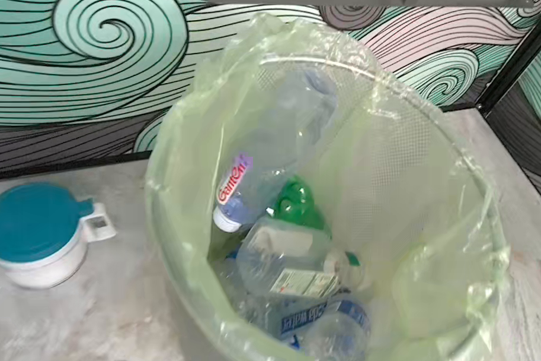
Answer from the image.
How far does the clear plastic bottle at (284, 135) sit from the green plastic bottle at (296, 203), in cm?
9
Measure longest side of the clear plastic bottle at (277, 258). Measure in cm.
11
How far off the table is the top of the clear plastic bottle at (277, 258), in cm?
14
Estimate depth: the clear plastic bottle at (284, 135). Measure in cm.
40
